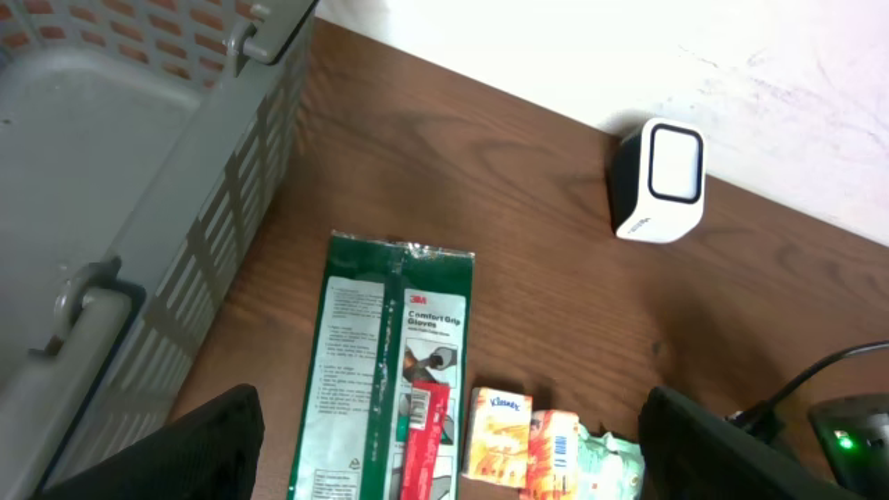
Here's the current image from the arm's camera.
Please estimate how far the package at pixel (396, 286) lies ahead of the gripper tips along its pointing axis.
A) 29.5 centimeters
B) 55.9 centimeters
A) 29.5 centimeters
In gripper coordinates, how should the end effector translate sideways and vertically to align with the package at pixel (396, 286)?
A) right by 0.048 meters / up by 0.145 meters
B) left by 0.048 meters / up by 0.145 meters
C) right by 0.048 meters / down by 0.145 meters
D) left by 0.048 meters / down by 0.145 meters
D) left by 0.048 meters / down by 0.145 meters
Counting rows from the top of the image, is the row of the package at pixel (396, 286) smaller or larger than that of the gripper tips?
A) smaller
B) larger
A) smaller
